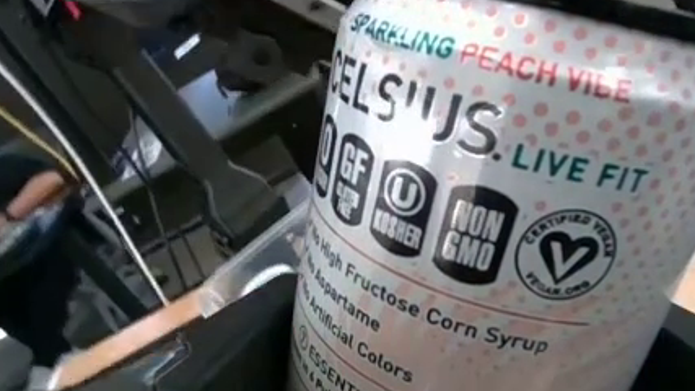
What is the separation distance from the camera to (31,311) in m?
2.430

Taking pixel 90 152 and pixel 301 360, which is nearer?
pixel 301 360

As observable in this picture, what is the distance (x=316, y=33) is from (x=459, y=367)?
171 millimetres

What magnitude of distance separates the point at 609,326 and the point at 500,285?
0.016 metres

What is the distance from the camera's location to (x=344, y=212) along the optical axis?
6.9 cm

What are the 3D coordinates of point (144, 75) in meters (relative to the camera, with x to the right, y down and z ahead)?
(-0.198, -0.117, 0.529)

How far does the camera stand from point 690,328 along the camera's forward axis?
2.90 inches

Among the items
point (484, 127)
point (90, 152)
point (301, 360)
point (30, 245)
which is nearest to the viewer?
point (484, 127)

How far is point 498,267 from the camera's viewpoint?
0.060 meters

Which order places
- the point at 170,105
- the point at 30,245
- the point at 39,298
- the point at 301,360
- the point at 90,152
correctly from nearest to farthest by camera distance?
1. the point at 301,360
2. the point at 170,105
3. the point at 90,152
4. the point at 30,245
5. the point at 39,298

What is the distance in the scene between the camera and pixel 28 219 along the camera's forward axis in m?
2.133

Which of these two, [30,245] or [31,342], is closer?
[30,245]

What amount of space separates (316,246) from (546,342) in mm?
34

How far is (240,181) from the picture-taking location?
1.858 feet

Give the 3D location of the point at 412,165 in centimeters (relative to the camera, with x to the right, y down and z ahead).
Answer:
(0.8, -0.3, 6.1)

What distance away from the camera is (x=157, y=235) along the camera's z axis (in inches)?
37.38

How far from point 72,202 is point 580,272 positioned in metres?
2.598

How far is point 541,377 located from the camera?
0.064 meters

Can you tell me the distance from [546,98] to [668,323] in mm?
46

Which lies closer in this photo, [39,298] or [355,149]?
[355,149]

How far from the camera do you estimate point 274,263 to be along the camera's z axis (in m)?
0.577

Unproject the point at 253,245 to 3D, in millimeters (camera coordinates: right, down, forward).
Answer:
(-97, 52, 552)

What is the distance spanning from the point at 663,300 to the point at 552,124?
3.1 cm
